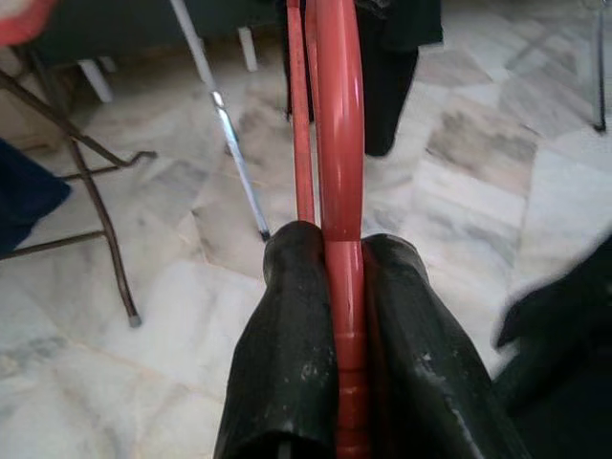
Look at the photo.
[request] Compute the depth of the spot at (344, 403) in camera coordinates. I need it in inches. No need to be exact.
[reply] 3 inches
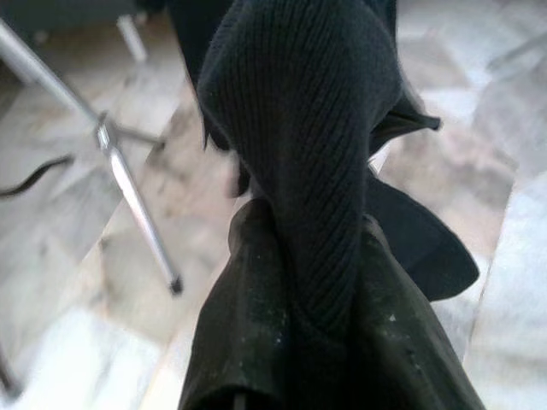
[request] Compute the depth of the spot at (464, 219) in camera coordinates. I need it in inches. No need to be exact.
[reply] 32 inches
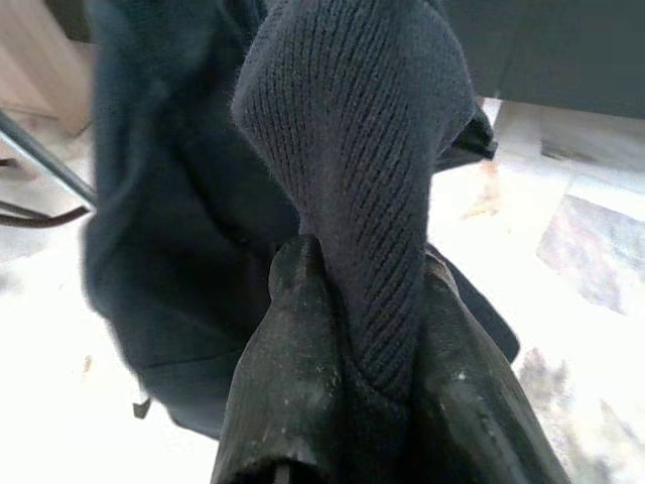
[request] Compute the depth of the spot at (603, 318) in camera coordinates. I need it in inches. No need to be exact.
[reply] 30 inches
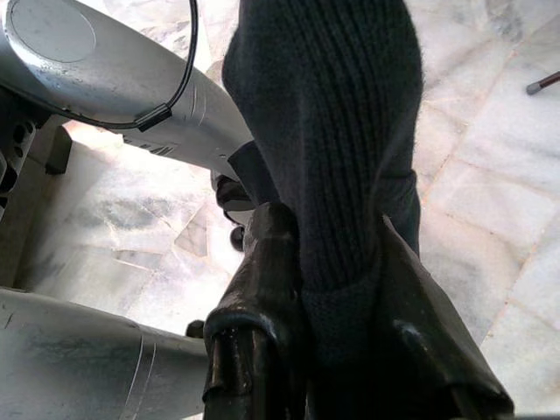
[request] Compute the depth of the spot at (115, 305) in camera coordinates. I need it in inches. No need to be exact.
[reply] 34 inches
